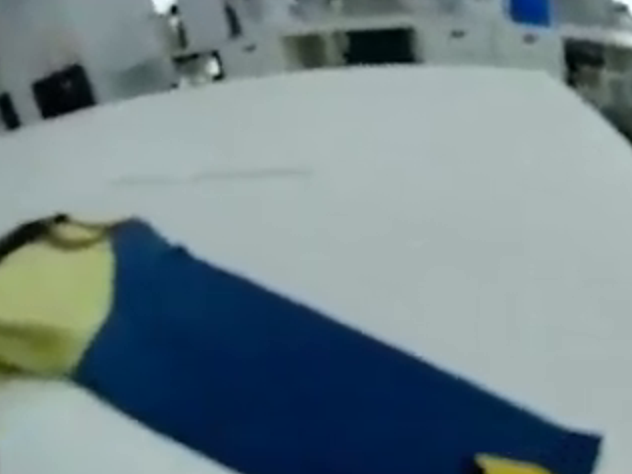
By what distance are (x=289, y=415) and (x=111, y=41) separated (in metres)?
3.184

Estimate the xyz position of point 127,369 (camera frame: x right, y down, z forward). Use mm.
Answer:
(-121, 87, 243)

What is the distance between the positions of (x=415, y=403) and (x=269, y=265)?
170 millimetres

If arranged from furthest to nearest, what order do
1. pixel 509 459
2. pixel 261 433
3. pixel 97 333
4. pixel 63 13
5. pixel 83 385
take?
pixel 63 13
pixel 97 333
pixel 83 385
pixel 261 433
pixel 509 459

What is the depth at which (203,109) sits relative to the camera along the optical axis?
830 mm

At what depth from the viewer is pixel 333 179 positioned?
0.461 meters

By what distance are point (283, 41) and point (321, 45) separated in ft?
2.237

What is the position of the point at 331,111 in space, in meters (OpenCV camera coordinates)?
(0.031, -0.207, 0.676)

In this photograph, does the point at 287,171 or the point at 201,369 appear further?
the point at 287,171

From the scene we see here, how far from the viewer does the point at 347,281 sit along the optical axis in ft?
1.018

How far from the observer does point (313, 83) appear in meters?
0.878

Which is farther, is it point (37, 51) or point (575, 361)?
point (37, 51)

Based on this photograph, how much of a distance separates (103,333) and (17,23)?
3315 millimetres

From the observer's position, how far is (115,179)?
56.8cm

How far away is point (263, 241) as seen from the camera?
371 mm

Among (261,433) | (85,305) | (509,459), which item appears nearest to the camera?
(509,459)

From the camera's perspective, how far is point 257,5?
223.6 centimetres

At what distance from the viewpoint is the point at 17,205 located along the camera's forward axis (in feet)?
1.851

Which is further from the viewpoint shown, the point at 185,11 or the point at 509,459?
the point at 185,11

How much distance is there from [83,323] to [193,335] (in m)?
0.093

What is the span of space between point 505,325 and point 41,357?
325 millimetres

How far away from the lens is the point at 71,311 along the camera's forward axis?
11.75 inches

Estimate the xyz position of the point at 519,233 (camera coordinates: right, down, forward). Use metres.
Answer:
(0.178, -0.006, 0.337)
